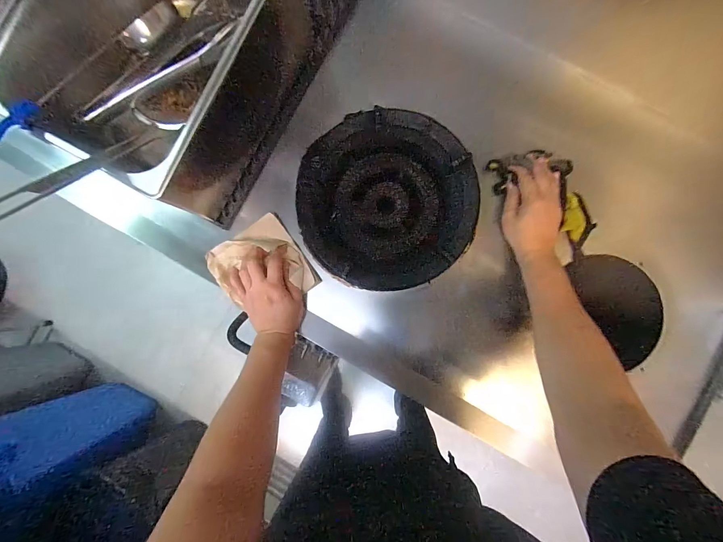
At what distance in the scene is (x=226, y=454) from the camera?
0.319 m

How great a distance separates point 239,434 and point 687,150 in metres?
1.155

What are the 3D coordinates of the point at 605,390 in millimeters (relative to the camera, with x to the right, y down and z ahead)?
(247, 122, 323)

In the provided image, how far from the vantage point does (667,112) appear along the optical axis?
0.814 m

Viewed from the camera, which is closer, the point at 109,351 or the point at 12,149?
the point at 12,149

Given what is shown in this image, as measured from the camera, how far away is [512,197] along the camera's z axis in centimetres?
47.5

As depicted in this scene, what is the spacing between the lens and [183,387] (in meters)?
1.426

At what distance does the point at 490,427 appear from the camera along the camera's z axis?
470 mm

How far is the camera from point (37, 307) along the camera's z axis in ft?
4.663

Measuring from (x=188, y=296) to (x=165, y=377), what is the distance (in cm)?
37.0

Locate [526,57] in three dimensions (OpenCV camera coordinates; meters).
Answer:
(0.293, -0.380, 0.566)

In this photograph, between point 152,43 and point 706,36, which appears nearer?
point 152,43

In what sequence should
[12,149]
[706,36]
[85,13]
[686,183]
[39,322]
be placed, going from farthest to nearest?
[39,322], [686,183], [706,36], [12,149], [85,13]

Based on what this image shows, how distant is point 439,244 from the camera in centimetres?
50.7

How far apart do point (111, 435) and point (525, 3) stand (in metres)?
1.524

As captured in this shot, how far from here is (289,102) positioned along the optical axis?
51.2 cm

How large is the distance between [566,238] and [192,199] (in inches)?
21.90

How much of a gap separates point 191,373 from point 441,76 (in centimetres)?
150.7

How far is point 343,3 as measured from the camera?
51.1 cm

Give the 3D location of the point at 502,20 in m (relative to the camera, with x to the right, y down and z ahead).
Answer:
(0.255, -0.454, 0.577)

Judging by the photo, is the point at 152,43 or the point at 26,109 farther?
the point at 152,43

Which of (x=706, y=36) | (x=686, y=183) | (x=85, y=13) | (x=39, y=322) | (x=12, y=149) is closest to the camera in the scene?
(x=85, y=13)

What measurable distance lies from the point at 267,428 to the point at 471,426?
0.305 metres
